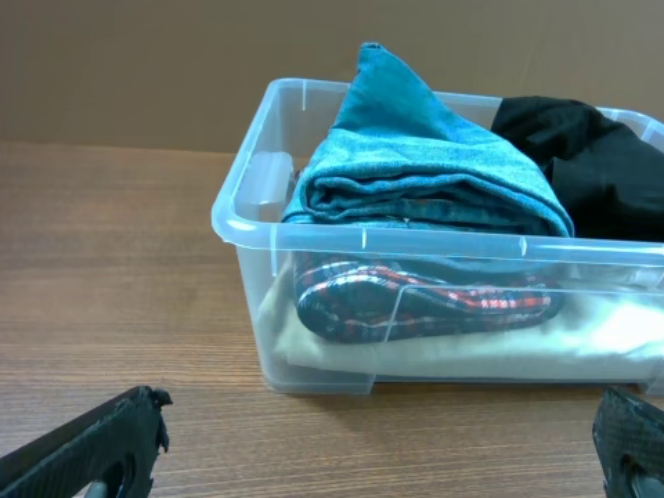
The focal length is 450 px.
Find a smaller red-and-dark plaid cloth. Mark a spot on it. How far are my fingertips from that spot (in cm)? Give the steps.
Where the fingertips would meet: at (377, 409), depth ≈ 9.5 cm
Smaller red-and-dark plaid cloth: at (350, 288), depth ≈ 23.4 cm
Ahead = object depth − fingertip depth = 23.4 − 9.5 = 13.9 cm
Right of the fingertips ≈ -1.5 cm
Down from the fingertips ≈ -1.4 cm
Distance = √(ahead² + right² + down²) = √(13.9² + (-1.5)² + (-1.4)²) = 14.1 cm
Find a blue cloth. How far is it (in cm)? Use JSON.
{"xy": [410, 170], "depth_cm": 25.8}
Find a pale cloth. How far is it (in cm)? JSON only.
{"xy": [624, 336], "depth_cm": 29.0}
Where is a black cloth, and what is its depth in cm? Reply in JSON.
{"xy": [634, 198], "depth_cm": 28.3}
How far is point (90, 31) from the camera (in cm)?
49.8
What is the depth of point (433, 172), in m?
0.256
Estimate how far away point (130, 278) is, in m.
0.366
